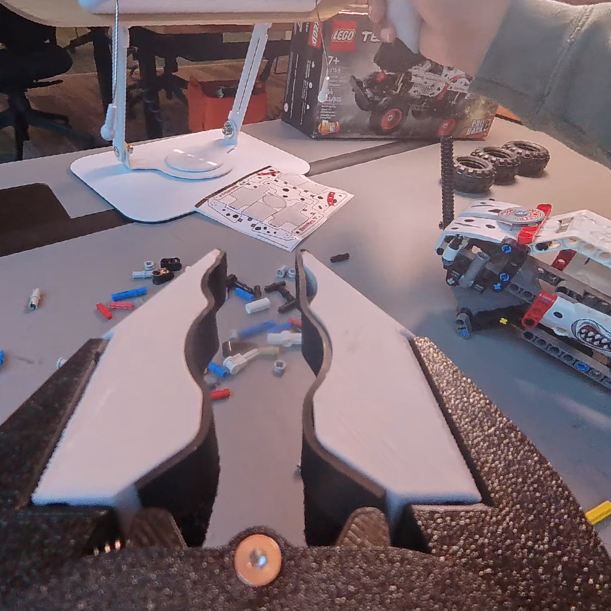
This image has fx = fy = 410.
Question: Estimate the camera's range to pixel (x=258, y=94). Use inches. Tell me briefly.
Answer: It's about 87.3in away.

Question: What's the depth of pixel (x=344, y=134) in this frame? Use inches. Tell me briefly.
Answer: That's 21.9in.

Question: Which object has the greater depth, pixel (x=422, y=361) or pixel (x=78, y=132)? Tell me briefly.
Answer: pixel (x=78, y=132)

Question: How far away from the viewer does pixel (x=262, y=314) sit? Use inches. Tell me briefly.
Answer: The depth is 11.0in.

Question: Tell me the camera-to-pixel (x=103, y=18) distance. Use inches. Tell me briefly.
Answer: I'd say 10.8in.

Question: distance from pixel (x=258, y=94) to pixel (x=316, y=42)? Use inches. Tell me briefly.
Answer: Looks like 76.5in.

